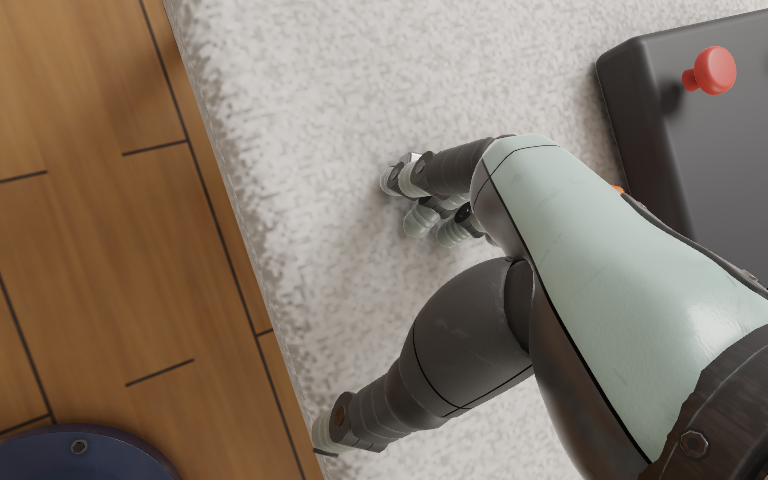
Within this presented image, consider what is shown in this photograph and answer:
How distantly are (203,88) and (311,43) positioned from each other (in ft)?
0.190

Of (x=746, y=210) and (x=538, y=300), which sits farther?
(x=746, y=210)

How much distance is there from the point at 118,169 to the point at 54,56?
0.797ft

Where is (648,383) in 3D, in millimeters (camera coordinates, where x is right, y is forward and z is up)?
(40, 66, -22)

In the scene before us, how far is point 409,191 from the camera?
0.193m

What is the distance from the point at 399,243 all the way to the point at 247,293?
0.786 m

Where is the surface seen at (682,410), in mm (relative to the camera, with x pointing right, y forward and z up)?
(43, 62, -24)

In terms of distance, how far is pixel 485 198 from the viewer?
0.401 feet

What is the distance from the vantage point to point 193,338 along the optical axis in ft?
2.972

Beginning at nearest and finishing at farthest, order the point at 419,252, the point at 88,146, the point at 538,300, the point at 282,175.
the point at 538,300 → the point at 282,175 → the point at 419,252 → the point at 88,146

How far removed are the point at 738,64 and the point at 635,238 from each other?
282 mm

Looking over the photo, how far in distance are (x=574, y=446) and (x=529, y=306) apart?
27 mm

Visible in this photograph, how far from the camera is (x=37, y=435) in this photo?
77.4 centimetres

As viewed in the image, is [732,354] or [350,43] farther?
[350,43]

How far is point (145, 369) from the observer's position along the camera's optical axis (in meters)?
0.874

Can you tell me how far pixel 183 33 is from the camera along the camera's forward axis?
0.210m

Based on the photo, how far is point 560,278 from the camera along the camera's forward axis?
0.085 meters

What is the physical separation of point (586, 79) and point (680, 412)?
0.870 feet

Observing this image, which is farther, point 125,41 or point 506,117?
point 125,41

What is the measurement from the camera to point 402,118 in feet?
0.767

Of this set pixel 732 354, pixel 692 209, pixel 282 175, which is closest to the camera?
pixel 732 354

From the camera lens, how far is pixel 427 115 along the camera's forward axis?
0.784 feet

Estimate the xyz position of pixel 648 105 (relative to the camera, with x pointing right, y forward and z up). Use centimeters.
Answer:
(15.4, 25.2, 7.8)
